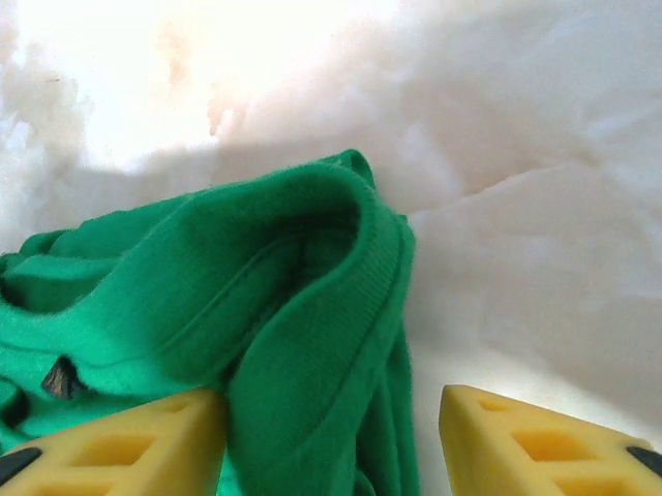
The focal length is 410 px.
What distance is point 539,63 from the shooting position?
0.334 ft

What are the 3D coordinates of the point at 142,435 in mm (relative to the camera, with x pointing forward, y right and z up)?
(70, -33, -32)

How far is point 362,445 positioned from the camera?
10.0 centimetres

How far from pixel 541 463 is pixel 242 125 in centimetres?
12.9

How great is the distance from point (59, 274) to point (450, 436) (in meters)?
0.118

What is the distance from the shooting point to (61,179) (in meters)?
0.192

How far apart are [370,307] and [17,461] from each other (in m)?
0.062

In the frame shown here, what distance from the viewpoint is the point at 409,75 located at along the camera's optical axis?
117mm

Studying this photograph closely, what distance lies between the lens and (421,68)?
0.115 m

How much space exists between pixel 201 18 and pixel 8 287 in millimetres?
116

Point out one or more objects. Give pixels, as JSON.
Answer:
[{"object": "shirt", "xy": [280, 311]}]

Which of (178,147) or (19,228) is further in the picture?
(19,228)

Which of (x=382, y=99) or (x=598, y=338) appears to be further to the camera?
(x=382, y=99)

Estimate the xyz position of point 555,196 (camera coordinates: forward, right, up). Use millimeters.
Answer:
(101, 56, 14)

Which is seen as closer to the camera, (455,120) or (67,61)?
(455,120)

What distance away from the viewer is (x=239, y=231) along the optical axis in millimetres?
94

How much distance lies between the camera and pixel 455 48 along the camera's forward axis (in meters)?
0.111

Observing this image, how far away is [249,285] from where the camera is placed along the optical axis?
9.6 cm
